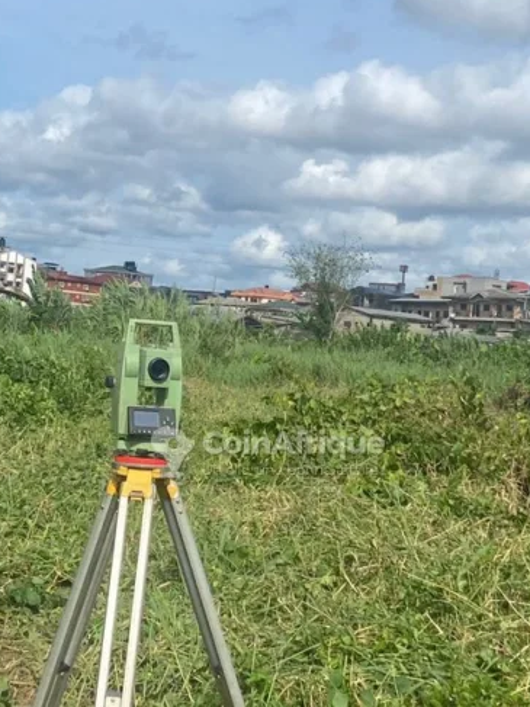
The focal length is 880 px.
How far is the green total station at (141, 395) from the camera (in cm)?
233.8
